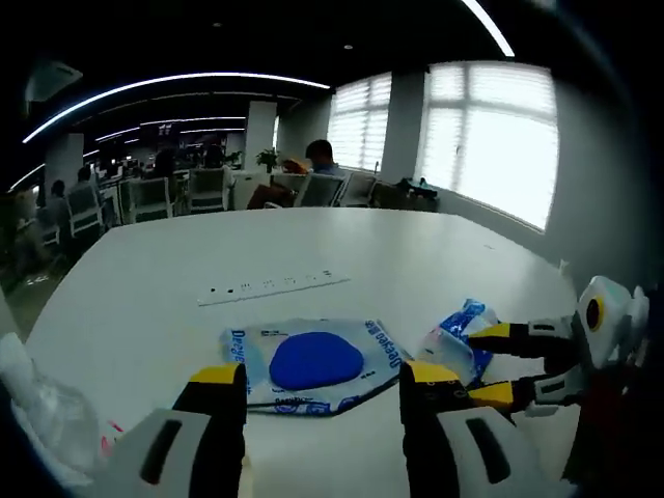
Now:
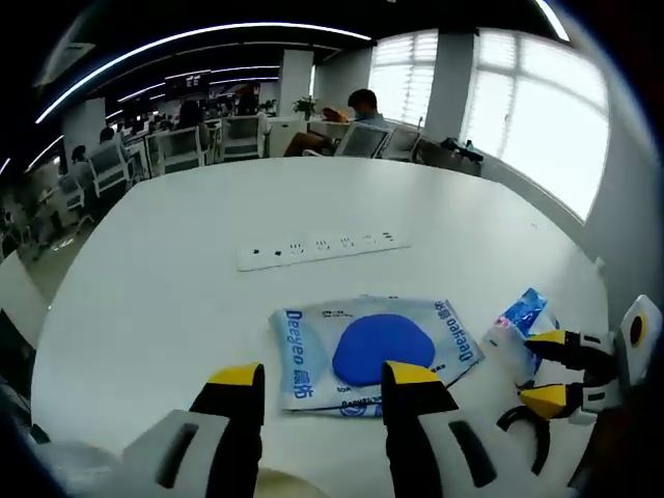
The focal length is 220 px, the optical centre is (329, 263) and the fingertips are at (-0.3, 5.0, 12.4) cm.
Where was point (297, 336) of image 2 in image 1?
[240, 349]
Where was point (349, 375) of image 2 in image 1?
[283, 380]
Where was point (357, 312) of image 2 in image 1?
[291, 332]
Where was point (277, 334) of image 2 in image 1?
[223, 348]
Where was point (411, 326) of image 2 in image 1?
[340, 341]
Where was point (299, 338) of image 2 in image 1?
[242, 351]
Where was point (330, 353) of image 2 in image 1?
[267, 362]
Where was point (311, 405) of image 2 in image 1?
[249, 401]
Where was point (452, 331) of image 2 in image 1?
[381, 343]
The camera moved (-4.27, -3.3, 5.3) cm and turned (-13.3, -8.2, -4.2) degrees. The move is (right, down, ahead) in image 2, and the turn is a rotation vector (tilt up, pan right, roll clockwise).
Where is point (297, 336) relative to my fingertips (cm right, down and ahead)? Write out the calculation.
Same point in image 1: (240, 349)
Lens distortion: too large to triangulate
Depth by eye ~ 20.0 cm
Right of the camera ~ -3.0 cm
Down from the camera ~ 6.9 cm
Offset = (right, down, depth) - fingertips = (-3.0, 6.9, 20.0) - (-0.3, 5.0, 12.4) = (-2.7, 1.9, 7.6) cm
Between the fingers? no
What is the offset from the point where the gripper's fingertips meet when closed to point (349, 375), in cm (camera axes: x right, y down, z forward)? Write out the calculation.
Same point in image 1: (283, 380)
Lens distortion: noticeable, but triangulation still works here
Corrected for the turn = (283, 380) rotated by (13.3, 8.2, 4.2) degrees = (312, 317)
Disparity in y = 317 - 375 = -58 px
Pixels from centre = 317 - 263 = 54 px
Depth = (focal length * move down - pixels from centre * move ahead) / disparity = (220 * (-3.3) - 54 * 5.3) / (-58) = (-726 - 286.2) / (-58) = -1012.2 / (-58) = 17.5 cm
Right of the camera ~ 1.7 cm
Down from the camera ~ 9.8 cm
Offset = (right, down, depth) - fingertips = (1.7, 9.8, 17.5) - (-0.3, 5.0, 12.4) = (2.0, 4.8, 5.1) cm
Between the fingers? no
